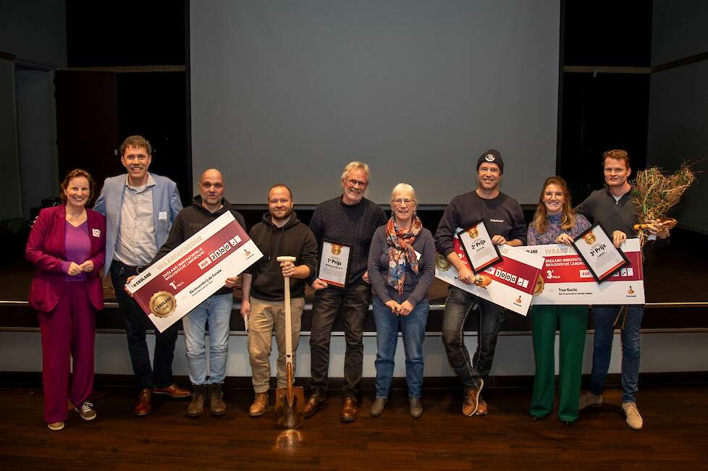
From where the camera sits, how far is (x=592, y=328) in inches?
153

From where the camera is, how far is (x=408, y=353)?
3.34 metres

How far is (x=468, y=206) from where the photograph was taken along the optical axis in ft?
11.0

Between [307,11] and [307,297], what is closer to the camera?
[307,297]

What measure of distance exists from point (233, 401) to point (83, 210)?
1456mm

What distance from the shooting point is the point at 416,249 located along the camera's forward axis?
10.6 feet

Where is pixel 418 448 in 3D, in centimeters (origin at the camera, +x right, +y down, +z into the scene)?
(33, 110, 299)

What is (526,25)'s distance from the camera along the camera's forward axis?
627 centimetres

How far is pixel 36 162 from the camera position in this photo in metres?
8.35

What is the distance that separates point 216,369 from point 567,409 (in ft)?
6.68

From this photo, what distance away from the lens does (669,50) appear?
8234 mm

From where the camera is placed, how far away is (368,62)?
6363 mm

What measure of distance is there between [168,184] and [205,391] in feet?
4.12

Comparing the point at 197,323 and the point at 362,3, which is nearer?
the point at 197,323

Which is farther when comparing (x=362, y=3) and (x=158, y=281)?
(x=362, y=3)

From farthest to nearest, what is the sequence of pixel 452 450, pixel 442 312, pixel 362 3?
pixel 362 3, pixel 442 312, pixel 452 450

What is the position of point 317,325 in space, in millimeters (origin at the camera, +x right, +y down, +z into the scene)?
(-215, 528, 3406)

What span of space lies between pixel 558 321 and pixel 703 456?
116 cm

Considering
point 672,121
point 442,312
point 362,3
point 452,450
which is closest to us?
point 452,450

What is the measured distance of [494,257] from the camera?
10.7 ft

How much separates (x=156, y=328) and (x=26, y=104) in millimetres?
6278

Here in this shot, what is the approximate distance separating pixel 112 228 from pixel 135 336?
0.66 m

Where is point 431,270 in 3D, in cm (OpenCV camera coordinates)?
(44, 20, 325)
